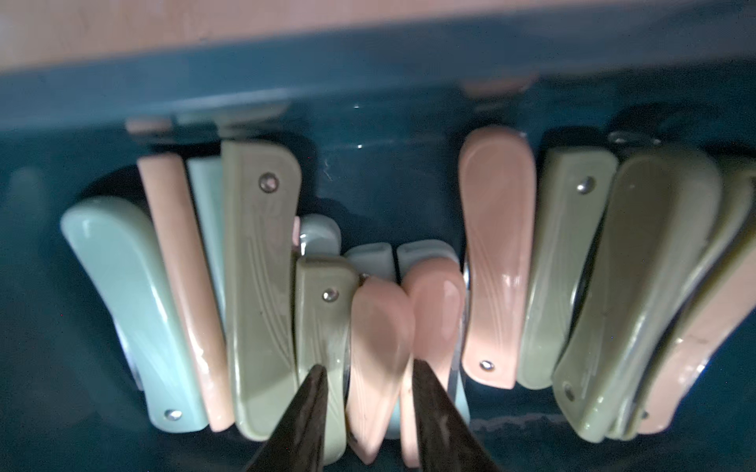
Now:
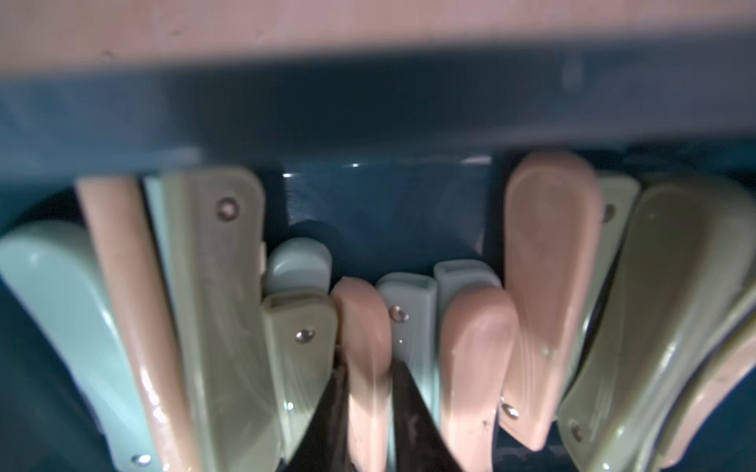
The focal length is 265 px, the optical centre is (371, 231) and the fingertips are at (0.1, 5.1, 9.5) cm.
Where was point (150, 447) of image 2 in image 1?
[182, 400]
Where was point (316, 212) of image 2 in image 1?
[323, 191]
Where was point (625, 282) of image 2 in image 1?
[608, 249]
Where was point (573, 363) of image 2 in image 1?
[564, 328]
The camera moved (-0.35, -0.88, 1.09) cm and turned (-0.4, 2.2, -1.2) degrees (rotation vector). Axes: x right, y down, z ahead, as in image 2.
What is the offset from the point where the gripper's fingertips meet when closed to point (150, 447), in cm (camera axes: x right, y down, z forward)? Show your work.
Match in image 1: (182, 400)
Lens distortion: small
With the camera's turn undone = (182, 400) rotated by (0.4, -2.2, 1.2) degrees = (163, 398)
Shift in y = 398 − 447 = -49 px
Pixels from centre = 398 − 231 = 167 px
Depth = (focal length × move down − pixels from centre × move ahead) / shift = (265 × (-0.88) − 167 × 1.09) / (-49) = (-233.2 − 182.03) / (-49) = -415.23 / (-49) = 8.5 cm
Right of the camera ≈ -7.1 cm
Down from the camera ≈ 6.5 cm
From the fingertips = (right, down, depth) − fingertips = (-7.1, 6.5, 8.5) − (0.1, 5.1, 9.5) = (-7.2, 1.4, -1.0) cm
Between the fingers? no
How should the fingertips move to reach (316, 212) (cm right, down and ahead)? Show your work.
Match in image 1: (323, 191)
Lens distortion: small
With the camera's turn undone = (323, 191) rotated by (0.4, -2.2, 1.2) degrees = (313, 188)
Shift in y = 188 − 212 = -24 px
Pixels from centre = 188 − 231 = -43 px
Depth = (focal length × move down − pixels from centre × move ahead) / shift = (265 × (-0.88) − (-43) × 1.09) / (-24) = (-233.2 − (-46.87)) / (-24) = -186.33 / (-24) = 7.8 cm
Right of the camera = (x − centre x) × depth / focal length = (316 − 371) × 7.8 / 265 = -1.6 cm
Down from the camera = (y − centre y) × depth / focal length = (212 − 231) × 7.8 / 265 = -0.6 cm
From the fingertips = (right, down, depth) − fingertips = (-1.6, -0.6, 7.8) − (0.1, 5.1, 9.5) = (-1.7, -5.7, -1.7) cm
Between the fingers? no
